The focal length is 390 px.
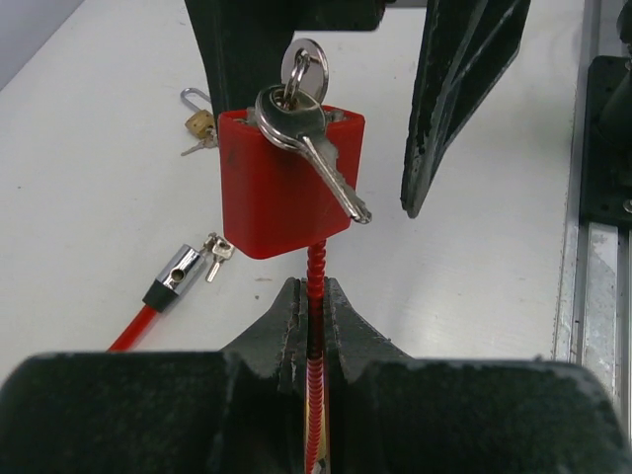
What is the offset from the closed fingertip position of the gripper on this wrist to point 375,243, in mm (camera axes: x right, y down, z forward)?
(52, -16, 192)

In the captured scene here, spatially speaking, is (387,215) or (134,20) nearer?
(387,215)

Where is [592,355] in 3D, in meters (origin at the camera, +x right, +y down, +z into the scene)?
(0.202, 0.083, 0.280)

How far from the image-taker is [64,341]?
13.40 inches

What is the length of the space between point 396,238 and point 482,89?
21.0 centimetres

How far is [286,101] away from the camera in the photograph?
8.0 cm

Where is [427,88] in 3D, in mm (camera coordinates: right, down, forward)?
(31, -43, 108)

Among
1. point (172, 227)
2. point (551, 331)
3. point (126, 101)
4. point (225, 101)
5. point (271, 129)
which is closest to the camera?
point (271, 129)

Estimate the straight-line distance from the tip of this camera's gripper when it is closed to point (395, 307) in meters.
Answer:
0.18

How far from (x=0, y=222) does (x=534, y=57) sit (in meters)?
0.61

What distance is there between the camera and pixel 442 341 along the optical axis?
0.970 ft

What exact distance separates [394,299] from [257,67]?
0.22 metres

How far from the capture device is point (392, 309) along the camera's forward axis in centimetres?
31.2

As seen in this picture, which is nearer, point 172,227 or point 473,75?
point 473,75

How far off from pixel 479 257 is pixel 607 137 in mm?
165

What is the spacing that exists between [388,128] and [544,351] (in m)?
0.25

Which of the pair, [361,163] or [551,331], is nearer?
[551,331]

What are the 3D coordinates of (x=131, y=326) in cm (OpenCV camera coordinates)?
(-15.5, 7.2, 32.3)

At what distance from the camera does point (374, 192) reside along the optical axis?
14.41 inches

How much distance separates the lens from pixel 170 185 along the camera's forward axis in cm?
40.5

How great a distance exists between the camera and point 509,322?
296 millimetres

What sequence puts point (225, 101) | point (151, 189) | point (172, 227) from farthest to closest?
point (151, 189)
point (172, 227)
point (225, 101)

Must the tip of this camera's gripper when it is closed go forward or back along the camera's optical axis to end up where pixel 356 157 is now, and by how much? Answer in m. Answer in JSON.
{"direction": "back", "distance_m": 0.055}

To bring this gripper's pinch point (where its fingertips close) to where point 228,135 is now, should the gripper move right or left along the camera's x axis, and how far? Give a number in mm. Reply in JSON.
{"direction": "left", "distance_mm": 19}

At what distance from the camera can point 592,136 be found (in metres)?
0.35

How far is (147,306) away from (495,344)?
28.1cm

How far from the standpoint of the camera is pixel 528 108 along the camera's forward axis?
0.39 m
